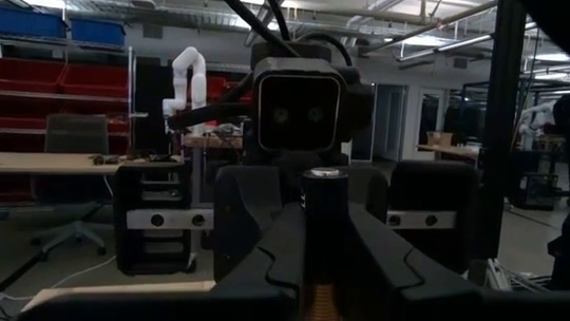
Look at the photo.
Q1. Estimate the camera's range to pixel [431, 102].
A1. 5.46 m

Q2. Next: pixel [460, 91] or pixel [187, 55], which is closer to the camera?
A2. pixel [187, 55]

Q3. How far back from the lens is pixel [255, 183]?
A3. 0.16 m

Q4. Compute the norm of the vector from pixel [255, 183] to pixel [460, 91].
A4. 6.06 m

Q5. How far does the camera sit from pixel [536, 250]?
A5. 3.10 m

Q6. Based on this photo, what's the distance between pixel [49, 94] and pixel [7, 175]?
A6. 0.78 m

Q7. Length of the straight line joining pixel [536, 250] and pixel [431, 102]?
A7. 2.94 m

